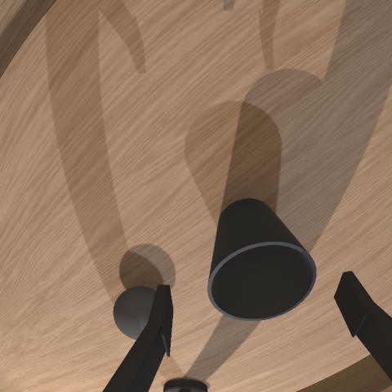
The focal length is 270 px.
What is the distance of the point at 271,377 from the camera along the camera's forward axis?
17.33 inches

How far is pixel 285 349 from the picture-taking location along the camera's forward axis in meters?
0.390

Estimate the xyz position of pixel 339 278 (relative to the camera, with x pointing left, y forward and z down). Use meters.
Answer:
(-0.193, 0.318, 0.112)

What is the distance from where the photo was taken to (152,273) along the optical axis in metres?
0.313

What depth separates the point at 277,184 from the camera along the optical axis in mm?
260

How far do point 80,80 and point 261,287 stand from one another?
0.257 metres

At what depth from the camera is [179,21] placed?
0.642 feet

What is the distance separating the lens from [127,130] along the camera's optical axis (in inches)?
9.41

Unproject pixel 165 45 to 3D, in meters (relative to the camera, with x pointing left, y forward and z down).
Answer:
(0.027, 0.205, -0.128)

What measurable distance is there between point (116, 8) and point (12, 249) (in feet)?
1.047

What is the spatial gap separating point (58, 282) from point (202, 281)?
0.199 metres

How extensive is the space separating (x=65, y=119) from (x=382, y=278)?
17.99 inches

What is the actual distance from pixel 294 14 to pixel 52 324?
1.734 ft

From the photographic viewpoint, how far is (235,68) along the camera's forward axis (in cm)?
21.3

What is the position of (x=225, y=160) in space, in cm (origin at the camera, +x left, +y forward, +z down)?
(-2.8, 25.0, -3.3)

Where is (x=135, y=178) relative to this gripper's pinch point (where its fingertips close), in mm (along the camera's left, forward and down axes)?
(94, 120, -71)

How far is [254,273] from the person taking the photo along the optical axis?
10.12 inches

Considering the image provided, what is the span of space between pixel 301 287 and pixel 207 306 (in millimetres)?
163

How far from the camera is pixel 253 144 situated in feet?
0.797
